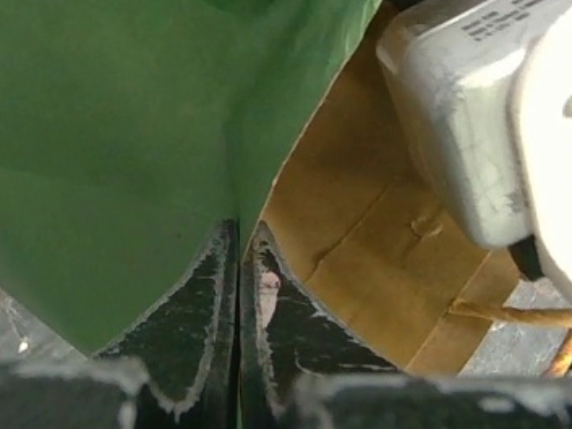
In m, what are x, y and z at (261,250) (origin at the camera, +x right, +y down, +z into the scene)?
(-0.004, 0.006, 0.124)

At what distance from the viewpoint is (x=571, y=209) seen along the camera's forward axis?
0.117m

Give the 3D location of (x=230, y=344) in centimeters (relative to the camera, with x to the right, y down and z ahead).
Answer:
(-0.7, 1.6, 9.0)

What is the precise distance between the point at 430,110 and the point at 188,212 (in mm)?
63

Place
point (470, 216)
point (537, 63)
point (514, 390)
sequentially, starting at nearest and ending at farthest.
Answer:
point (514, 390)
point (537, 63)
point (470, 216)

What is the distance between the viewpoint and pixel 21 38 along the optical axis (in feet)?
0.484

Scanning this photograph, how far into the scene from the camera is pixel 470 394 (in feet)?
0.112

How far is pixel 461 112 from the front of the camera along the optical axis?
0.104m

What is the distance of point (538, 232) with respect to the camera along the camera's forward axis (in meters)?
0.121

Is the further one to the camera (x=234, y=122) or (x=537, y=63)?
(x=234, y=122)

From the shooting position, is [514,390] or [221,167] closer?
[514,390]

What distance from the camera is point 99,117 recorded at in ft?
0.490

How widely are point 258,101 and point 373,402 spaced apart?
0.322ft

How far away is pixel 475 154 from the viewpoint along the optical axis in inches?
4.32

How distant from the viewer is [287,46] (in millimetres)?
119

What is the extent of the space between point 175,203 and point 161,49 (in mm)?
36

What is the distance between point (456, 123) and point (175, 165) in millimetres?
63

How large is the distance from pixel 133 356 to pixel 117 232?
0.297 feet

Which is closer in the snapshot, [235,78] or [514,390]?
[514,390]

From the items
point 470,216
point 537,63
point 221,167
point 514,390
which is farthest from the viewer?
point 221,167

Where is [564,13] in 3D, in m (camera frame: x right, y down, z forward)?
(0.039, -0.028, 0.098)

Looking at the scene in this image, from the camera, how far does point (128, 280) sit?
0.173 metres
